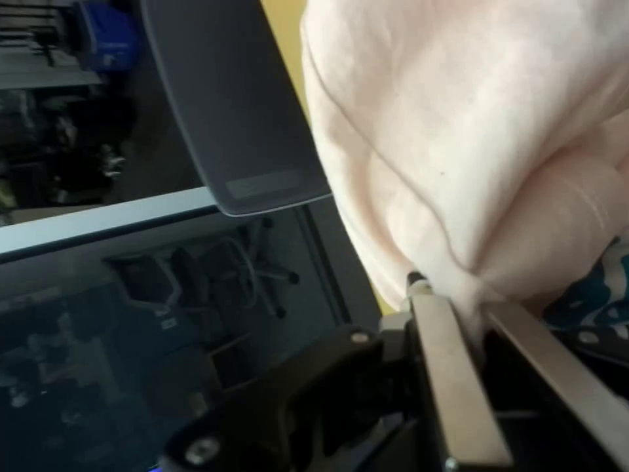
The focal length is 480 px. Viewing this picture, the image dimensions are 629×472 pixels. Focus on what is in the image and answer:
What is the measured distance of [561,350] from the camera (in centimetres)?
10.4

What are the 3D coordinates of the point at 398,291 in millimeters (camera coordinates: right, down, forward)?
(28, 19, 160)

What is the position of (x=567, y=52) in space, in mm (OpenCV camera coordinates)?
(70, -51, 129)

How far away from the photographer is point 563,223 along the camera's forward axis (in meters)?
0.135

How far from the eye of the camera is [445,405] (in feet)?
0.281

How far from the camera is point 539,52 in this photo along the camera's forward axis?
13.2cm

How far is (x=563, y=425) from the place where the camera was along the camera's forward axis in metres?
0.085

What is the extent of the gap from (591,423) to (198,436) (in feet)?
0.224

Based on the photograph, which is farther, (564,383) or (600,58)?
(600,58)

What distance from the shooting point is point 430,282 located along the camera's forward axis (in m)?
0.144

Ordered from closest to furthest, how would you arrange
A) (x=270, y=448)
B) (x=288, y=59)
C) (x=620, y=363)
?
(x=270, y=448) < (x=620, y=363) < (x=288, y=59)

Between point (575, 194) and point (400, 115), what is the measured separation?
58 millimetres

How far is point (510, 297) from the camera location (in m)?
0.130

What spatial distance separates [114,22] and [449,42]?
4.174m

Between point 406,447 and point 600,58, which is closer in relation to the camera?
point 406,447

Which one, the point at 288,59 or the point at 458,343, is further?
the point at 288,59

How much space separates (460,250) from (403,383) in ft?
0.132

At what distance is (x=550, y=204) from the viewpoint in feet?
0.443

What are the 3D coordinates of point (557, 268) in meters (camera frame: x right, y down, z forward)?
(0.070, 0.009, 0.133)

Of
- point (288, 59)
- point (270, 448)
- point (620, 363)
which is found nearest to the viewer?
point (270, 448)

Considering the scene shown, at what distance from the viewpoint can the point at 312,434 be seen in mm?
99

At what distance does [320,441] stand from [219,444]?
0.027 meters
